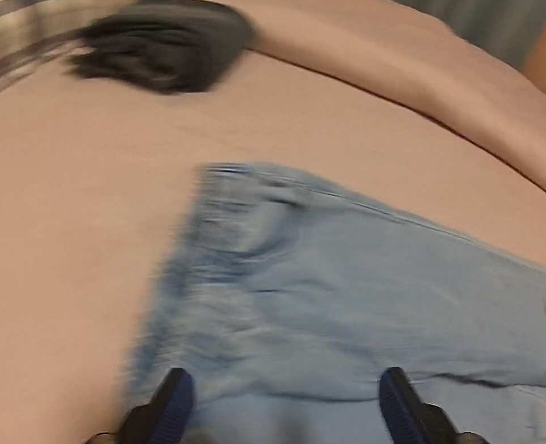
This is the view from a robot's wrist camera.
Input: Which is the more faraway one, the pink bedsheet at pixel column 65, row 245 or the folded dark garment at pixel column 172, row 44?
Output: The folded dark garment.
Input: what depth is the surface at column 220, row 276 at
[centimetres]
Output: 19.7 cm.
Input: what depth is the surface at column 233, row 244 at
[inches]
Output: 8.4 in.
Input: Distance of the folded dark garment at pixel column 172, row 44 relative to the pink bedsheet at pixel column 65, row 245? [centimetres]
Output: 24.7 cm.
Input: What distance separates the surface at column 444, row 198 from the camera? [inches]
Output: 14.9 in.
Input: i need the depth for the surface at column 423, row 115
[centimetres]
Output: 53.8 cm.
